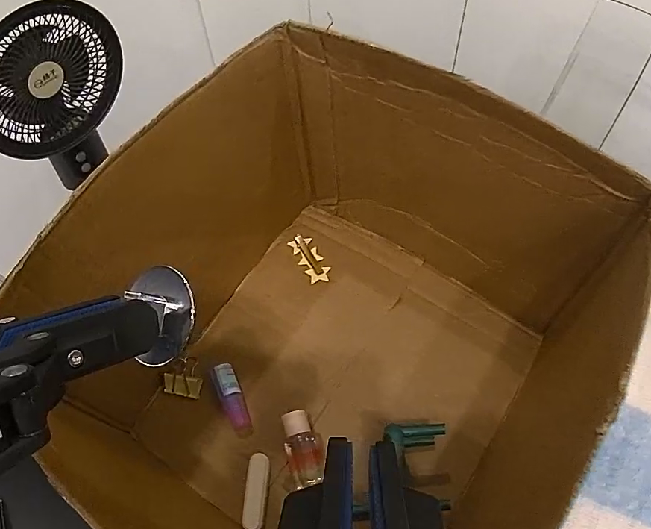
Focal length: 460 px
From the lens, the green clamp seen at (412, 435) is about 28.4 centimeters away.
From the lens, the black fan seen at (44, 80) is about 50.2 centimeters away.
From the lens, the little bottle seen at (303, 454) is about 32.2 centimeters away.
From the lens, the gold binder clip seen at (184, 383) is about 36.8 centimeters away.
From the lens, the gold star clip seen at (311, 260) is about 42.7 centimeters away.
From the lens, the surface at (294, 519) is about 8.3 centimeters away.
